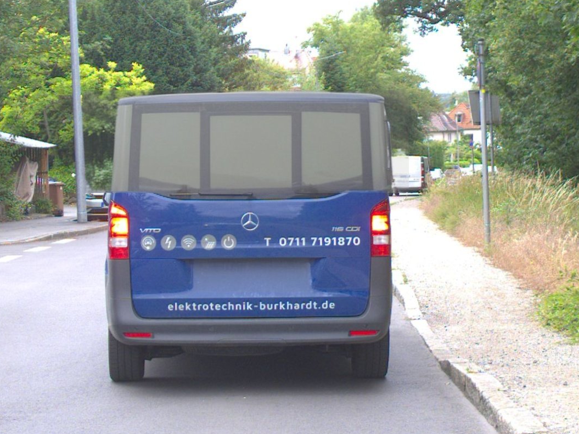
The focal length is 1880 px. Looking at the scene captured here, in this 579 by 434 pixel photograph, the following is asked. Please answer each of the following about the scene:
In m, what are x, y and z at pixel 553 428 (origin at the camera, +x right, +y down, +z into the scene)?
(1.37, 1.09, 9.82)

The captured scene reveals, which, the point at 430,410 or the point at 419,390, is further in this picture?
the point at 419,390

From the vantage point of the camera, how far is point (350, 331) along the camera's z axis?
11630 millimetres

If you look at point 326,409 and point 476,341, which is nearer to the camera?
point 326,409

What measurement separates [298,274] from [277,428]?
1.50 meters

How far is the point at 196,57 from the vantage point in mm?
67092

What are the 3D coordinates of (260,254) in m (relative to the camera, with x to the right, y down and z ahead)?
(-0.17, 0.23, 11.49)

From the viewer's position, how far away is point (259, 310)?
1161 centimetres

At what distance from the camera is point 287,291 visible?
11612 millimetres

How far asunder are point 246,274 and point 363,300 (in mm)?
750

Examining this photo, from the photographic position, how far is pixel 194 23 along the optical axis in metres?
67.3

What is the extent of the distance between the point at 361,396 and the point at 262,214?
1.37 m

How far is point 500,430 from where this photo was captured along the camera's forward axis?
34.0 feet

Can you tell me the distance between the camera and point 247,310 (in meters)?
11.6

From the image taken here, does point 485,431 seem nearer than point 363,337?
Yes

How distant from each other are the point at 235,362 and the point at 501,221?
16600mm

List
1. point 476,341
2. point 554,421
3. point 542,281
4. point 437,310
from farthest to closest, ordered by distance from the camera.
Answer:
point 542,281, point 437,310, point 476,341, point 554,421

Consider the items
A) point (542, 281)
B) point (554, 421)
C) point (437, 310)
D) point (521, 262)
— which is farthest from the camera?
point (521, 262)

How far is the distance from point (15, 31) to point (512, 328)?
932 inches

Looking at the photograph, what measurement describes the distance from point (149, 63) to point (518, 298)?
49.0 metres

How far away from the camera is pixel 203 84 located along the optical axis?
2642 inches

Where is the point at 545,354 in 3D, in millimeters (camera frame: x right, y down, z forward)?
(1923, 1026, 14217)

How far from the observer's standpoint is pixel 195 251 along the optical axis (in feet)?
38.2
